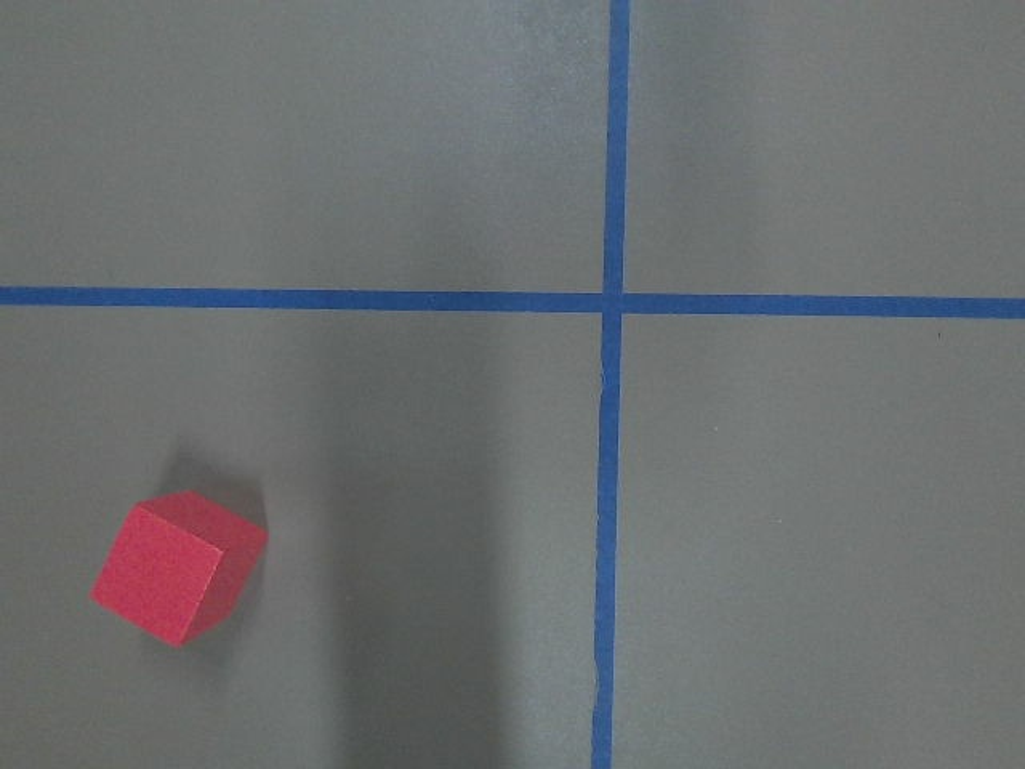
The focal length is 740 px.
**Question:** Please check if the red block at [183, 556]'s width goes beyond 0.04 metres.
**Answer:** yes

